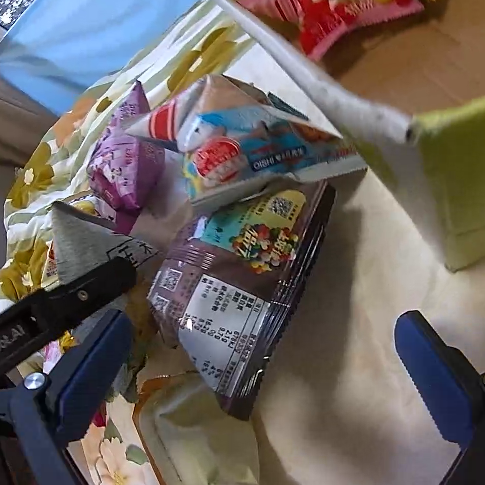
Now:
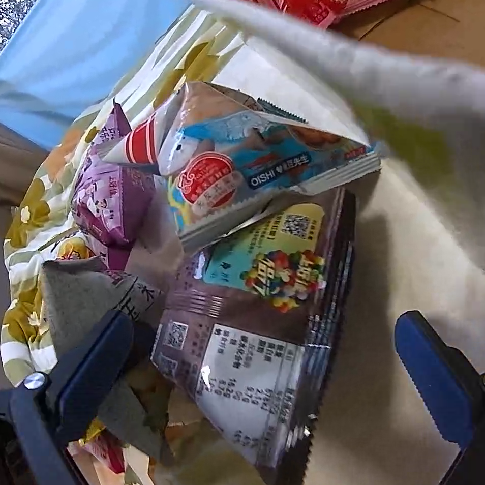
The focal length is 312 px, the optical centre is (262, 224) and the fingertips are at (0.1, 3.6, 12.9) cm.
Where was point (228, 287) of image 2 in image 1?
[218, 247]
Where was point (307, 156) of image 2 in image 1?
[303, 149]
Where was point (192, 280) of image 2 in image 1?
[191, 238]
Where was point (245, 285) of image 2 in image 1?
[231, 247]
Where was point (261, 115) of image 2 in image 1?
[269, 110]
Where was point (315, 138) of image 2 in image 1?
[313, 135]
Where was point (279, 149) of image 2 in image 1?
[280, 141]
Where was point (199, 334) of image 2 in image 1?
[189, 280]
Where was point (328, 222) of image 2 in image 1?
[308, 208]
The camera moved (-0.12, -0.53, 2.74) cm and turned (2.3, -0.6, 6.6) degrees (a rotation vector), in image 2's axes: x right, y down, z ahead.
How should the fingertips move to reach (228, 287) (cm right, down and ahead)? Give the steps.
Match in image 1: (218, 247)
Lens distortion: small
Corrected for the turn = (218, 247) rotated by (-2.3, 0.6, -6.6) degrees = (225, 264)
Parallax in y = 264 - 287 = -23 px
Pixels from centre = 264 - 224 = 40 px
Depth = (focal length · move down - pixels from centre · move ahead) / parallax = (312 · (-0.53) - 40 · 2.74) / (-23) = (-165.36 - 109.6) / (-23) = -274.96 / (-23) = 12.0 cm
Right of the camera = (x - centre x) · depth / focal length = (228 - 262) · 12.0 / 312 = -1.3 cm
Down from the camera = (y - centre y) · depth / focal length = (287 - 224) · 12.0 / 312 = 2.4 cm
Offset = (right, down, depth) - fingertips = (-1.3, 2.4, 12.0) - (0.1, 3.6, 12.9) = (-1.4, -1.2, -0.9) cm
If I closed now, would that point be between the fingertips? maybe
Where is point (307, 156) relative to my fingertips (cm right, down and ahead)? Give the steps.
Match in image 1: (303, 149)
Lens distortion: small
Corrected for the turn = (303, 149) rotated by (-2.3, 0.6, -6.6) degrees = (298, 158)
Parallax in x = 298 - 307 = -9 px, too small to triangulate
Depth by eye ≈ 14.1 cm
Right of the camera = (x - centre x) · depth / focal length = (307 - 262) · 14.1 / 312 = 2.0 cm
Down from the camera = (y - centre y) · depth / focal length = (156 - 224) · 14.1 / 312 = -3.1 cm
Offset = (right, down, depth) - fingertips = (2.0, -3.1, 14.1) - (0.1, 3.6, 12.9) = (1.9, -6.7, 1.2) cm
If I closed now, would that point be between the fingertips? no
